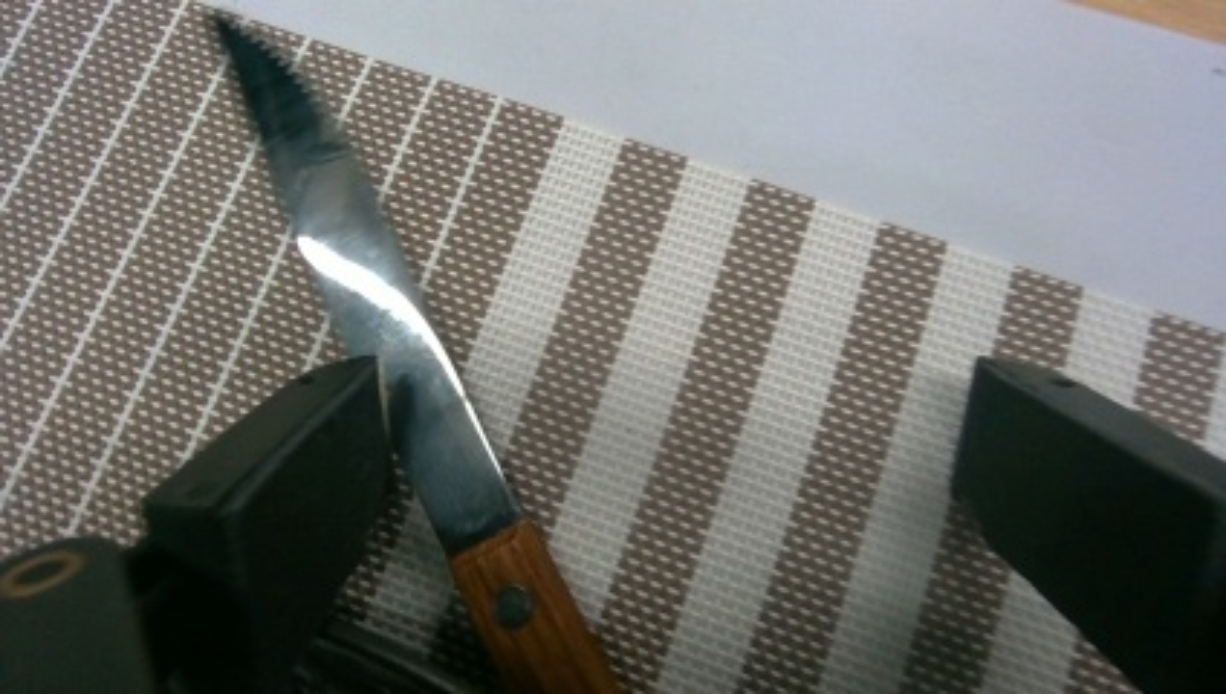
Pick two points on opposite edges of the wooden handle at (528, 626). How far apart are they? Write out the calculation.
Physical size ≈ 1.3 cm
Edges: (487, 647), (573, 604)
Size in the image = √((573 − 487)² + (647 − 604)²) = 96 px
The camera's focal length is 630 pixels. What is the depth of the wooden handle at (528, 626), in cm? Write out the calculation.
Depth = focal length × physical size ÷ size in the image = 630 × 1.3 ÷ 96 = 8.5 cm
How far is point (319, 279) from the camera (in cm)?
10.5
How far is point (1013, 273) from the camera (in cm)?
10.2
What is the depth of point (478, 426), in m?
0.100
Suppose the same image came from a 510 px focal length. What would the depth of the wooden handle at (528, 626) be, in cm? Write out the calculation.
Depth = focal length × physical size ÷ size in the image = 510 × 1.3 ÷ 96 = 6.9 cm
